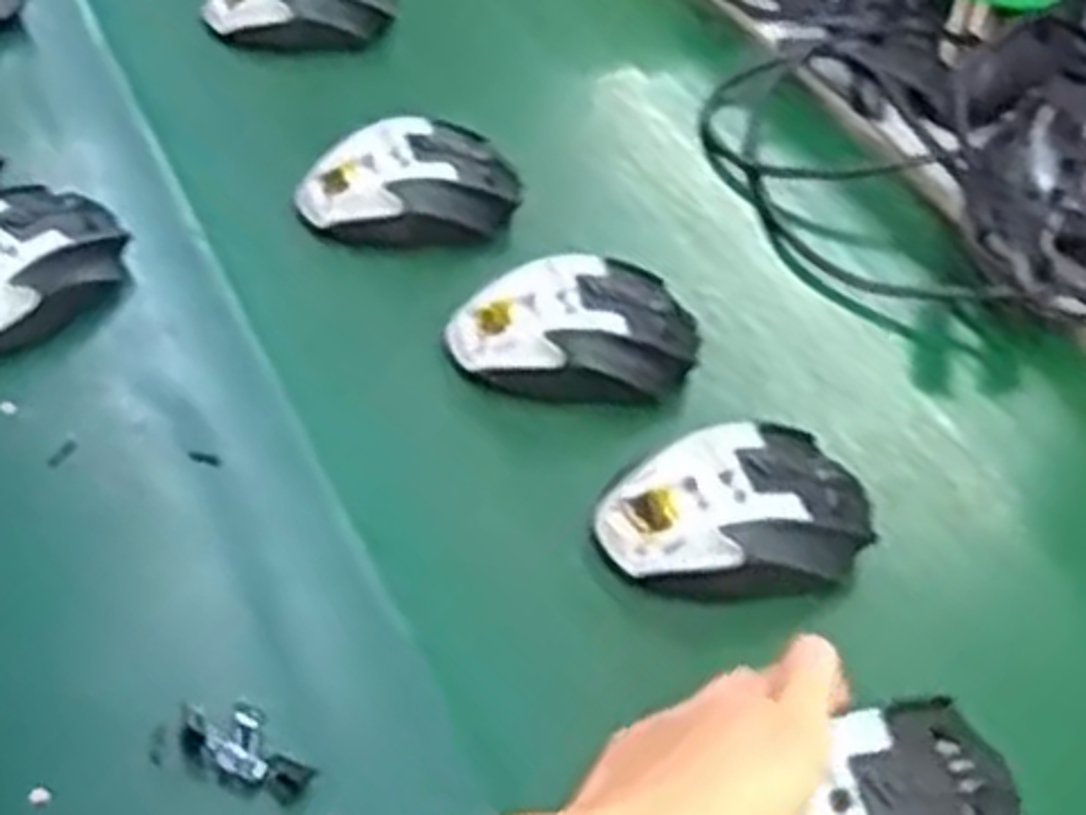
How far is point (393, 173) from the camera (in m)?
0.78
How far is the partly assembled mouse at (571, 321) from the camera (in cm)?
72.2
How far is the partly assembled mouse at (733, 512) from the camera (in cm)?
63.7
